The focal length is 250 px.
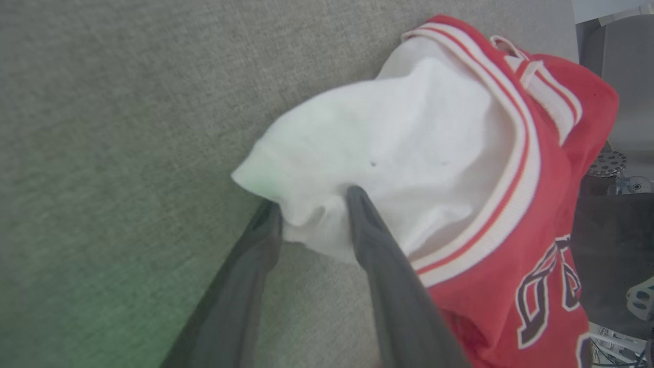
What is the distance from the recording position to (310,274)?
0.103 m

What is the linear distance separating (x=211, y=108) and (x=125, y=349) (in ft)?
0.262

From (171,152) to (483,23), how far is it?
17.3 centimetres

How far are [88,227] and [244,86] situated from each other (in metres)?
0.060

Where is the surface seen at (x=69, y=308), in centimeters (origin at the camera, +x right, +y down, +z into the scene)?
(-7.2, 3.8, 6.6)

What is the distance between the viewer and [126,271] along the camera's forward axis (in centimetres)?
7.2

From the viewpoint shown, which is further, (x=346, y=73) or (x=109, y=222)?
(x=346, y=73)

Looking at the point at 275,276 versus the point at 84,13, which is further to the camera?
the point at 275,276

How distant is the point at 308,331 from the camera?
10.7cm

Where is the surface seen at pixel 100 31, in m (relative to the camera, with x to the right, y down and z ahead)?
(-0.059, -0.038, 0.063)

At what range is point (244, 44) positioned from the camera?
80 millimetres

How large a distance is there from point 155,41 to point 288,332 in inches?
4.45

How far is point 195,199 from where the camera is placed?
0.259ft

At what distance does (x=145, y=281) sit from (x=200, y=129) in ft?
0.162

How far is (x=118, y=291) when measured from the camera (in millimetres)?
72

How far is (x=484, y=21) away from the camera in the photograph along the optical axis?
0.141 m

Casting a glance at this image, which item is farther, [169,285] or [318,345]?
[318,345]

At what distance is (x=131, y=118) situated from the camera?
2.69 inches

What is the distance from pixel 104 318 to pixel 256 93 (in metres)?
0.082

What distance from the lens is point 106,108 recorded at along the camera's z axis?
6.5cm

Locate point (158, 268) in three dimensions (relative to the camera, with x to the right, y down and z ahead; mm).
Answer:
(-51, 29, 76)
